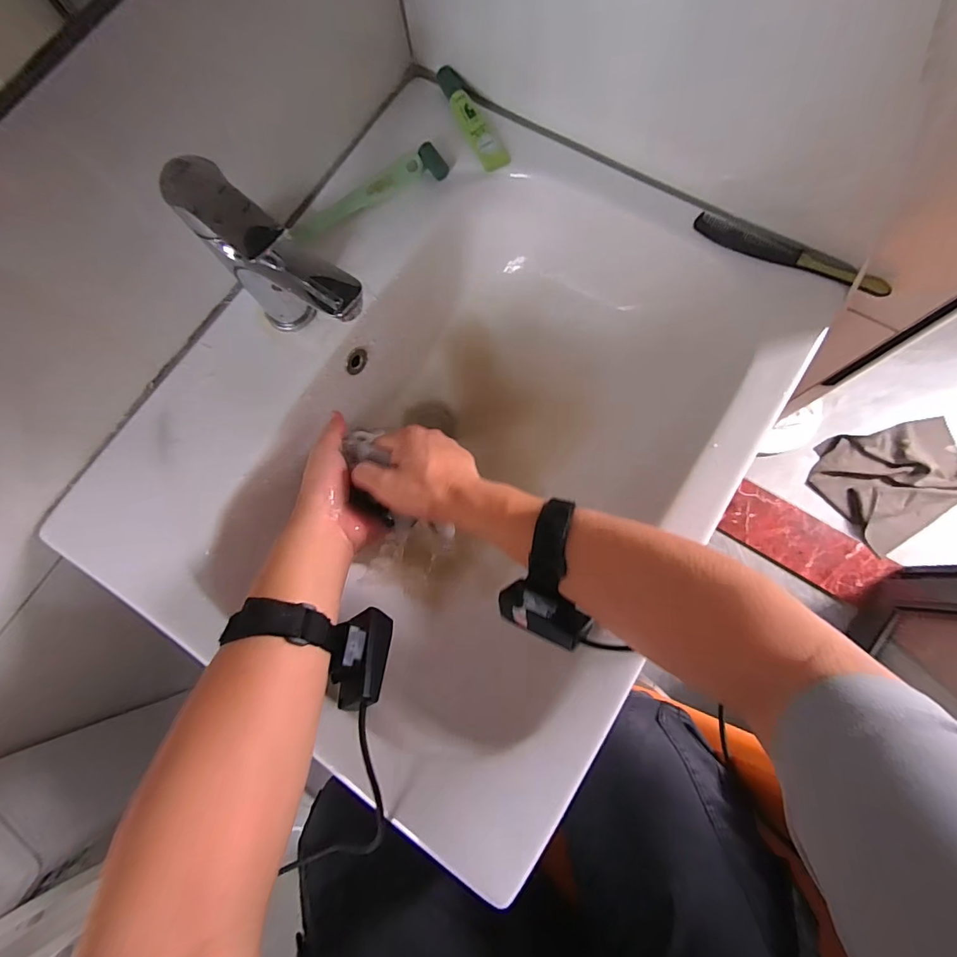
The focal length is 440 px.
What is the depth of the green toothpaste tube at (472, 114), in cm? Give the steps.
Edges: (439, 68), (501, 168)
Real size ≈ 12.2 cm
Size in pixels = sqrt((501 - 439)^2 + (168 - 68)^2) = 118 px
Distance = focal length * real size / size in pixels = 440 * 12.2 / 118 = 45.5 cm
